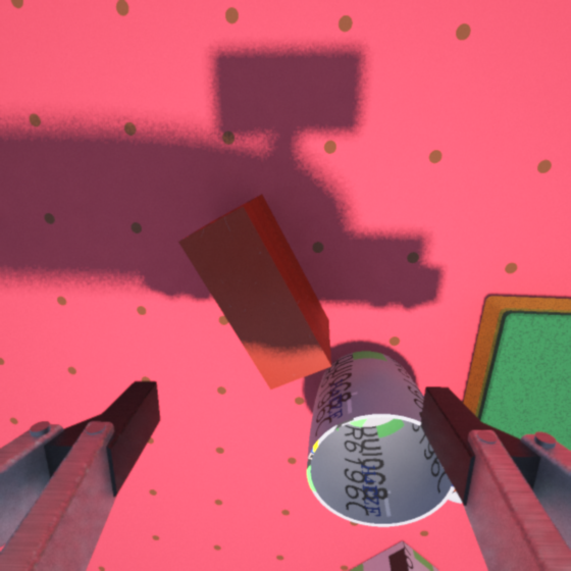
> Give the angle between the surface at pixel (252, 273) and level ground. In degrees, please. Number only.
0
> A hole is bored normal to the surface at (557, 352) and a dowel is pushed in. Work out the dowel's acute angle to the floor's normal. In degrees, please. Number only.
0
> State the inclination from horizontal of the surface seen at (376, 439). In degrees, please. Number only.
81
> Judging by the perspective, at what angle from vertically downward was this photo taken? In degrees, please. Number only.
21
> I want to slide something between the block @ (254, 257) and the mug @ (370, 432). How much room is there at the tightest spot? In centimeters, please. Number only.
2
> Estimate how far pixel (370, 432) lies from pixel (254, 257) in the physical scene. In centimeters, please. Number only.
16
